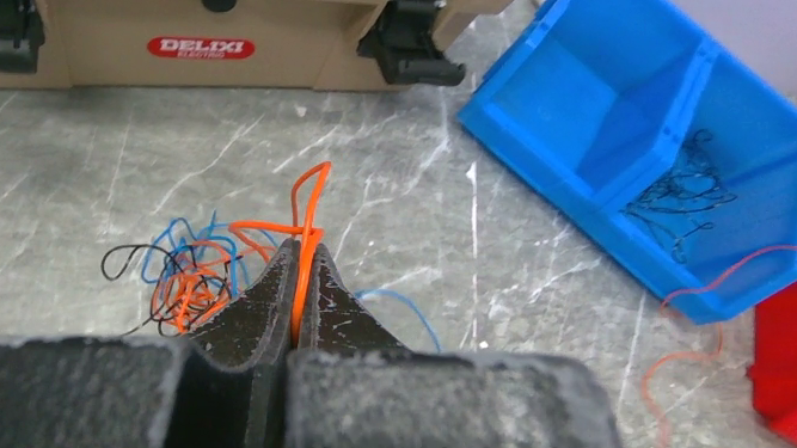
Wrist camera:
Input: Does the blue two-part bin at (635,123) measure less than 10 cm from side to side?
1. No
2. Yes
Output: 1
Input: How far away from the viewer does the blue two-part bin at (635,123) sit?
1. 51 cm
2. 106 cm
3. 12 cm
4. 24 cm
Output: 1
